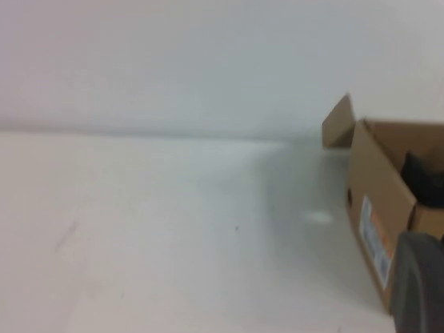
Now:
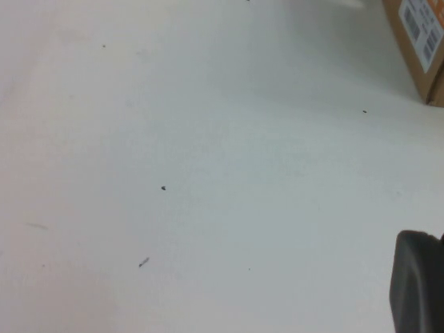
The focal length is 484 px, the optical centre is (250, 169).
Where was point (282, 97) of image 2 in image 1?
[270, 326]
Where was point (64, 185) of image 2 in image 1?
out of view
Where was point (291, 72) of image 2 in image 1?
[277, 298]
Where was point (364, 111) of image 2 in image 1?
[338, 331]
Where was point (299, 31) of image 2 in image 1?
[281, 255]
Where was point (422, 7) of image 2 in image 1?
[373, 233]
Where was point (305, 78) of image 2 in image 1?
[288, 303]
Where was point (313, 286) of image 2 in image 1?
out of view
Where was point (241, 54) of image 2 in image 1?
[235, 286]
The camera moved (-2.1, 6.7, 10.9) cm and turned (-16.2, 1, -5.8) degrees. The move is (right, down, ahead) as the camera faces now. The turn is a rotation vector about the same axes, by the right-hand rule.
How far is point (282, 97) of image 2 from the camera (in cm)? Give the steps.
Same point in image 1: (270, 326)
Lens distortion: small
Corrected for the turn = (270, 326) rotated by (16.2, -1, 5.8) degrees = (252, 185)
Parallax in y = 185 - 97 = 88 px
Pixels from centre = 185 - 169 = 16 px
Depth = (focal length * move down - pixels from centre * move ahead) / parallax = (484 * 6.7 - 16 * 10.9) / 88 = (3242.8 - 174.4) / 88 = 3068.4 / 88 = 34.9 cm
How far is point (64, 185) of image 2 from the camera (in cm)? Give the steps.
Same point in image 1: out of view, so can't triangulate
Estimated depth: about 26.4 cm
